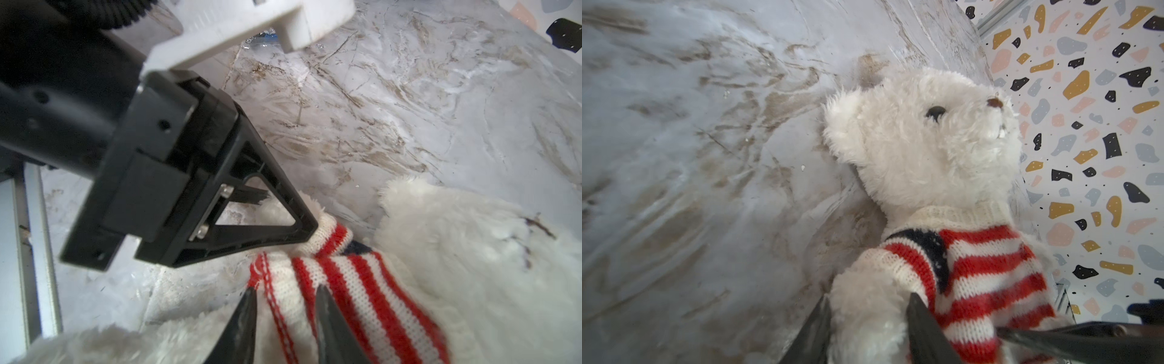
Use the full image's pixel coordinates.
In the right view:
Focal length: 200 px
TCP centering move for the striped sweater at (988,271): Right 6cm / up 0cm.
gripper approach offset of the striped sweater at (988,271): 2cm.
